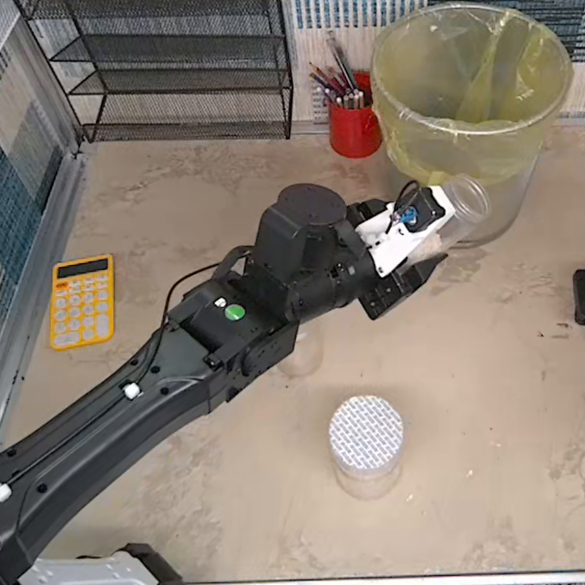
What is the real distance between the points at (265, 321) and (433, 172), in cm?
41.9
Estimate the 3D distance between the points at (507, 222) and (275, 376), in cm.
42.3
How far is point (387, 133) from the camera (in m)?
0.928
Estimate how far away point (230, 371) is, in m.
0.519
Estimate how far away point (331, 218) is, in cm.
55.2
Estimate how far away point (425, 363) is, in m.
0.951
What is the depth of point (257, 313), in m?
0.546
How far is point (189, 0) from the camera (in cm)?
107.4
